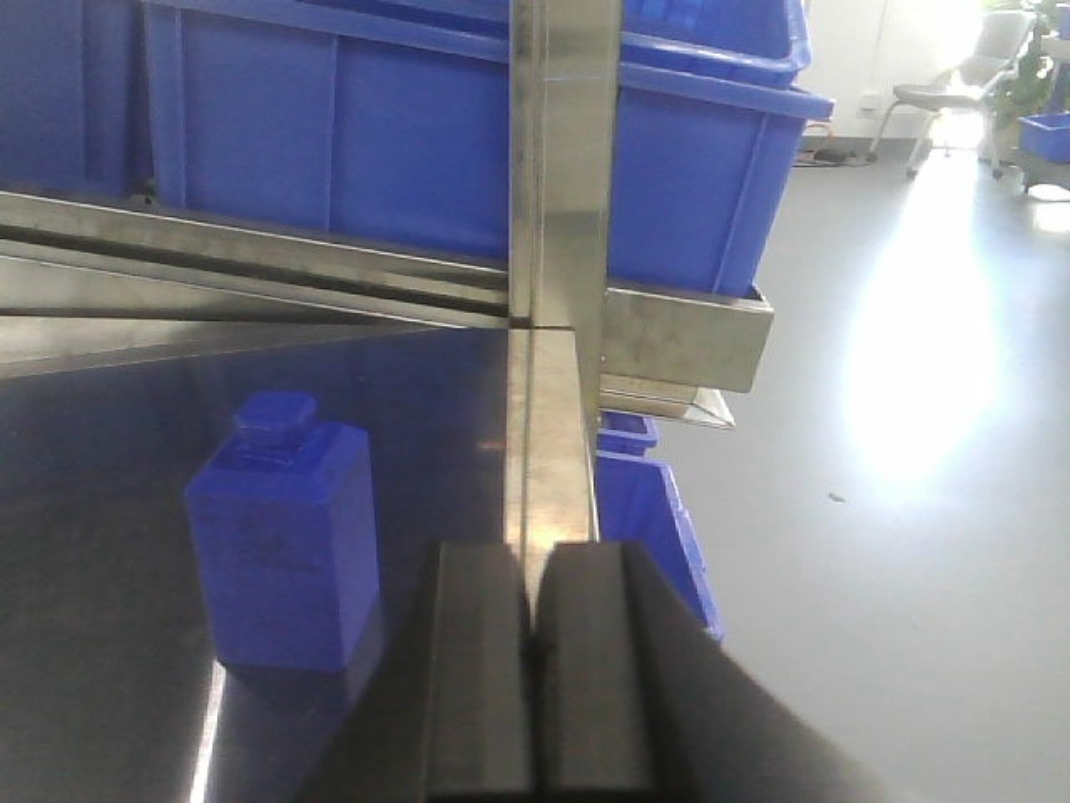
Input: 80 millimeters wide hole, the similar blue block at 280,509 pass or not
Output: Yes.
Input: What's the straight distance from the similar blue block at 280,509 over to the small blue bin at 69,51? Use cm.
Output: ~50.2 centimeters.
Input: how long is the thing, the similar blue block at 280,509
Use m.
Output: ~0.092 meters.
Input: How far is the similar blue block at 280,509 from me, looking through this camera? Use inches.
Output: ~10.0 inches.
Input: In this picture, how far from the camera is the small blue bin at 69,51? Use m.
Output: ~0.592 meters.
